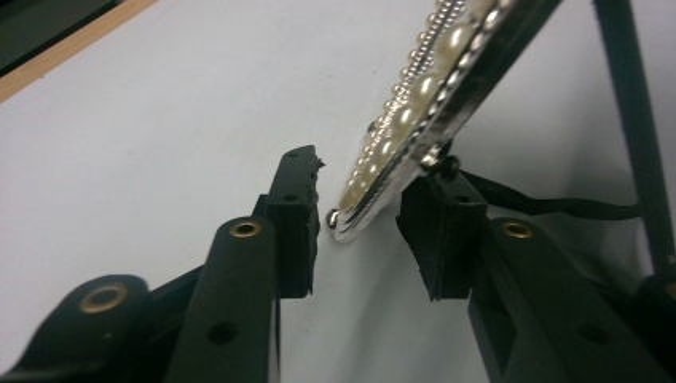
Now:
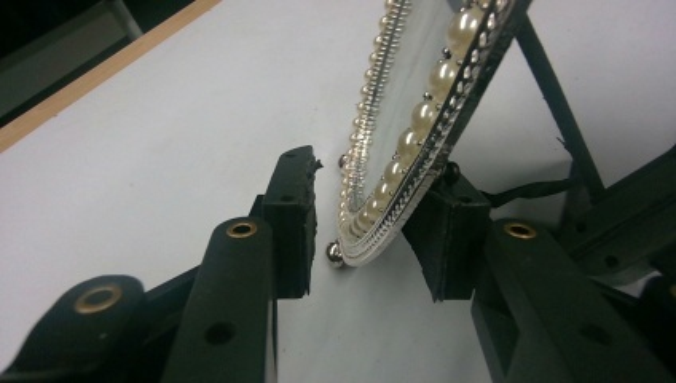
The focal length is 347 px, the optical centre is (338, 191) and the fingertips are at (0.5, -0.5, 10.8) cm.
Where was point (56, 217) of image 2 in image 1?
[48, 188]
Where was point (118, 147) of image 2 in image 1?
[113, 113]
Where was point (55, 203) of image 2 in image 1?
[45, 172]
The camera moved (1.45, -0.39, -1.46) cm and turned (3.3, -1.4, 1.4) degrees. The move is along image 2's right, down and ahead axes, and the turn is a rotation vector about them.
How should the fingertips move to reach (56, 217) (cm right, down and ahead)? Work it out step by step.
Match in image 1: (48, 188)
Lens distortion: small
Without the rotation = (48, 188) rotated by (-3.3, 1.4, -1.4) degrees = (62, 215)
Shift in x = 62 − 56 = 6 px, too small to triangulate
Estimated depth ≈ 22.3 cm
Right of the camera ≈ -18.3 cm
Down from the camera ≈ 1.7 cm
From the fingertips = (right, down, depth) − fingertips = (-18.3, 1.7, 22.3) − (0.5, -0.5, 10.8) = (-18.8, 2.2, 11.5) cm
Between the fingers? no
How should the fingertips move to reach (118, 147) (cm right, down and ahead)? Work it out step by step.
Match in image 1: (113, 113)
Lens distortion: small
Without the rotation = (113, 113) rotated by (-3.3, 1.4, -1.4) degrees = (126, 140)
Shift in x = 126 − 118 = 8 px, too small to triangulate
Estimated depth ≈ 26.3 cm
Right of the camera = (x − centre x) × depth / focal length = (118 − 338) × 26.3 / 347 = -16.7 cm
Down from the camera = (y − centre y) × depth / focal length = (147 − 191) × 26.3 / 347 = -3.3 cm
From the fingertips = (right, down, depth) − fingertips = (-16.7, -3.3, 26.3) − (0.5, -0.5, 10.8) = (-17.2, -2.8, 15.5) cm
Between the fingers? no
